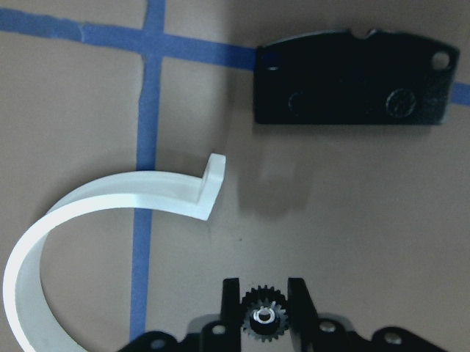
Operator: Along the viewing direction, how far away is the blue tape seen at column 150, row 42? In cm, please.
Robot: The depth is 15.5 cm.
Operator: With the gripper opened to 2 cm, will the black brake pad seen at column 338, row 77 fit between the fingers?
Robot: No.
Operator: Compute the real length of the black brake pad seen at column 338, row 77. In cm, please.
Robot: Around 8.9 cm long.
